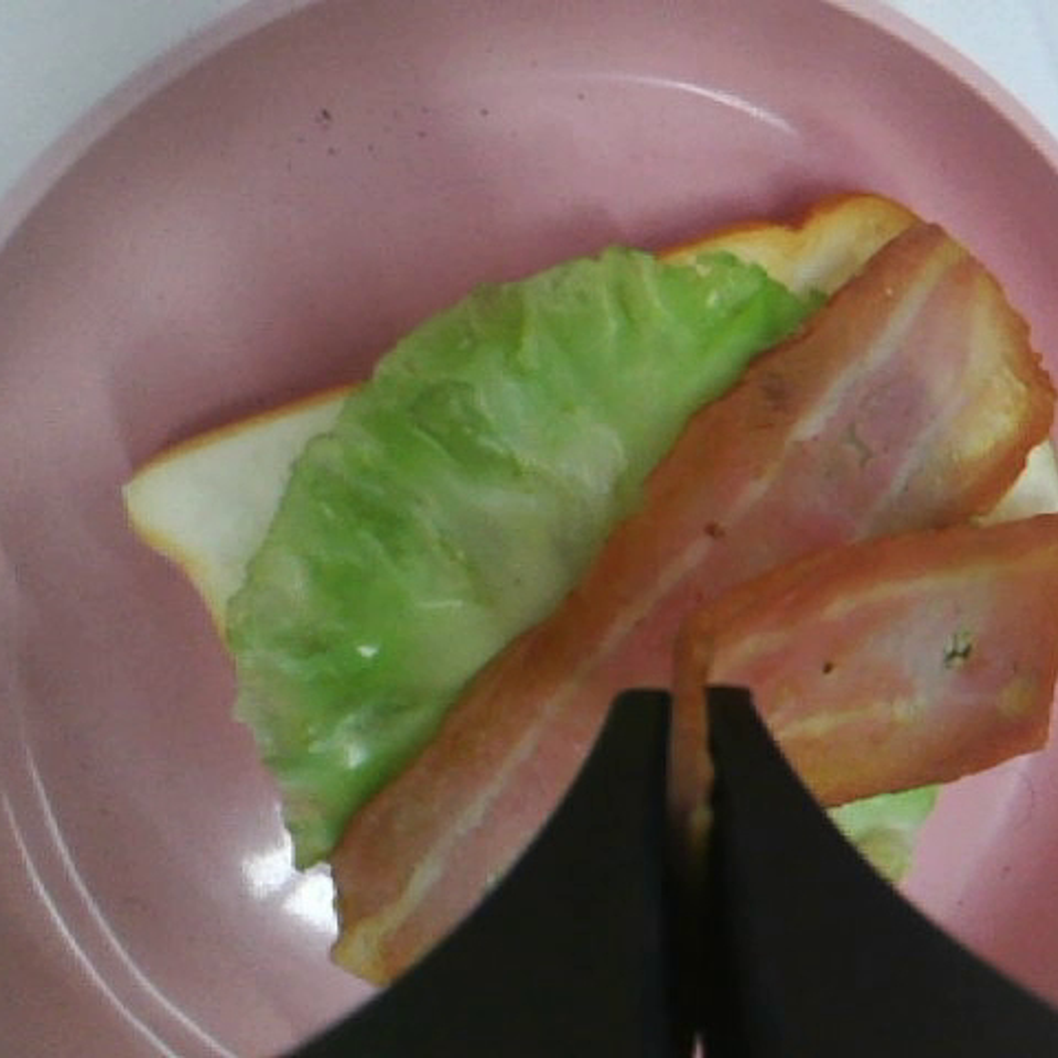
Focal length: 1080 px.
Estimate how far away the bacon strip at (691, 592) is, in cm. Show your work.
Actual size ~ 13.4 cm
Edge pixels: (338, 902), (1012, 311)
Size in pixels = sqrt((1012 - 338)**2 + (902 - 311)**2) = 896 px
Depth = focal length * actual size / size in pixels = 1080 * 13.4 / 896 = 16.2 cm
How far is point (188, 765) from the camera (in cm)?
16.9
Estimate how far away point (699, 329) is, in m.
0.161
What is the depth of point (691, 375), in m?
0.161
